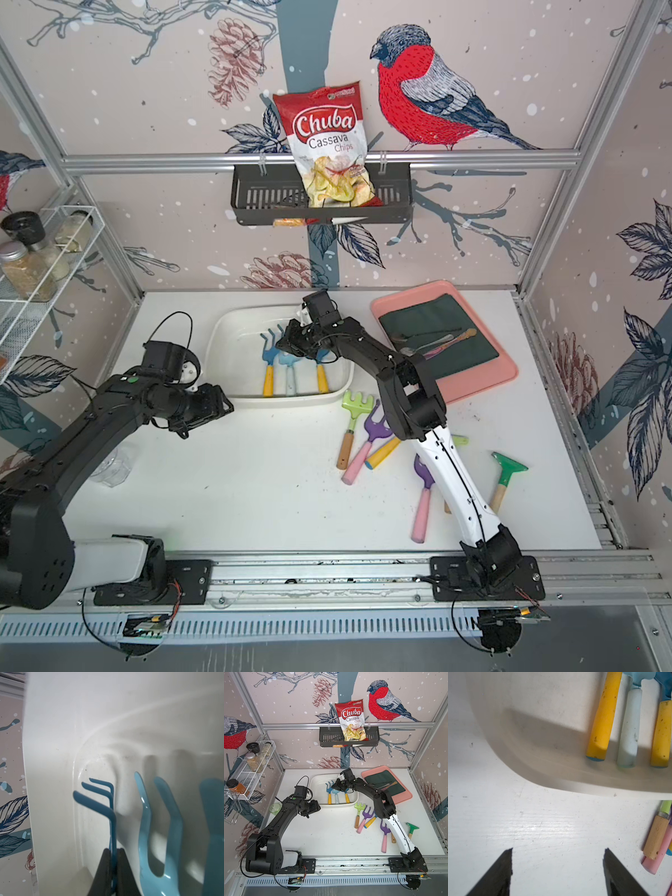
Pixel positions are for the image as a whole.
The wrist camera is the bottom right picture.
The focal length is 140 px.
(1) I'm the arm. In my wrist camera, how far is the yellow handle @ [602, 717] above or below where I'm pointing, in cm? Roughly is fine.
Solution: 7 up
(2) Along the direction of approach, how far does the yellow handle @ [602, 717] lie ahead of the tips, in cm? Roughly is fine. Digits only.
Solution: 13
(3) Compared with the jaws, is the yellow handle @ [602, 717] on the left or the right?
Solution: right
